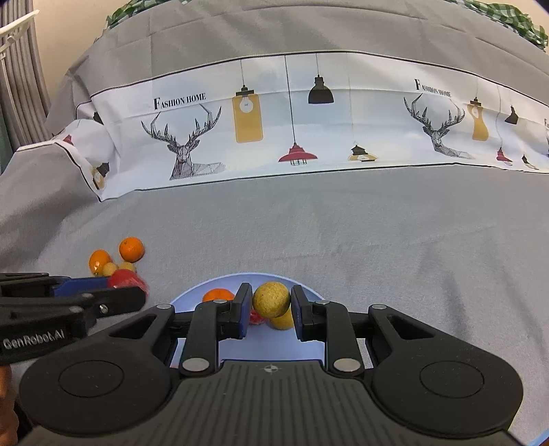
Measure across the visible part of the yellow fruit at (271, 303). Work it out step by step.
Physical size ≈ 1.9 cm
Edges: (271, 281), (271, 317)
Size in pixels = 317 - 281 = 36 px
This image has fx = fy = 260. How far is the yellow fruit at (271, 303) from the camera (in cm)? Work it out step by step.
Depth = focal length × physical size / size in pixels = 260 × 1.9 / 36 = 13.7 cm
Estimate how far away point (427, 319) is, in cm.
22.8
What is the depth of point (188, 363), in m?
0.057
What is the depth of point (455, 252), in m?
0.290
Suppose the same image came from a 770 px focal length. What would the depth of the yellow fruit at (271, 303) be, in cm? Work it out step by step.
Depth = focal length × physical size / size in pixels = 770 × 1.9 / 36 = 40.6 cm
